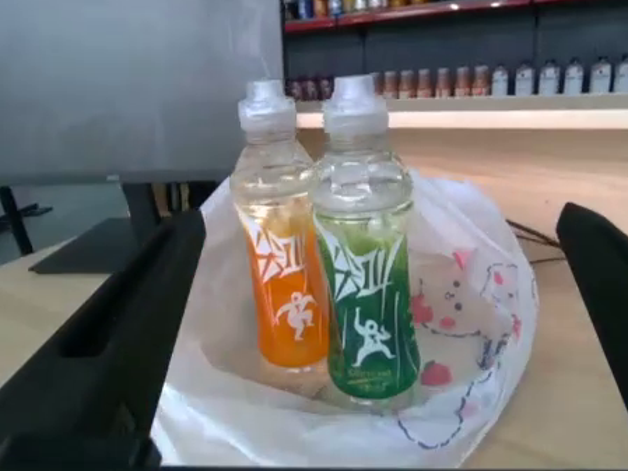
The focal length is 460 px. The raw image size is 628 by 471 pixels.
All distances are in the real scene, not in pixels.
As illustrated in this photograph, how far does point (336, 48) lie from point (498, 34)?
684mm

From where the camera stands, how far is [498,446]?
29.1cm

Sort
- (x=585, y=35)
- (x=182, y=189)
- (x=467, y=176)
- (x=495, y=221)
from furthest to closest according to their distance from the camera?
(x=585, y=35) > (x=182, y=189) > (x=467, y=176) > (x=495, y=221)

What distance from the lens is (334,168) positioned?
273 mm

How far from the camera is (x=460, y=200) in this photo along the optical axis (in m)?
0.408

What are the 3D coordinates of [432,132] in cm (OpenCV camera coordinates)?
(15.4, -13.4, 58.8)

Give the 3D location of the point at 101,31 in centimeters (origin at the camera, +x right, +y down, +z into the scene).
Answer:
(-26.9, -26.0, 60.8)

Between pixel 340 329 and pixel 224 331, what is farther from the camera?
pixel 224 331

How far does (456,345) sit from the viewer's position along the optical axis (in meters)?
0.388

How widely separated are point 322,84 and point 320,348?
67.77 inches

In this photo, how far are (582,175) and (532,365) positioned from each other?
282 mm

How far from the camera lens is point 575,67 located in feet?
5.010

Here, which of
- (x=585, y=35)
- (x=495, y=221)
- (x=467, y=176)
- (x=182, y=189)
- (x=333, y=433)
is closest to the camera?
(x=333, y=433)

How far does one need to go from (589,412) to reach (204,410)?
258mm

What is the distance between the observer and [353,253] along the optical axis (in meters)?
0.279

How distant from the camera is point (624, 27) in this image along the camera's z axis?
155.1cm

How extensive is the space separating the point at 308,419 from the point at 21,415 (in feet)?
0.880

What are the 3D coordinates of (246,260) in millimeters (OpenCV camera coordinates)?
(-56, 21, 394)

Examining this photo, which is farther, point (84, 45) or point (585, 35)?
point (585, 35)

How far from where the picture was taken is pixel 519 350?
311mm

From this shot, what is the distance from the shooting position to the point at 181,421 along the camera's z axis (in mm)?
280

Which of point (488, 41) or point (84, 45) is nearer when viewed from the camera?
point (84, 45)

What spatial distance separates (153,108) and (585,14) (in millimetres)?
1656
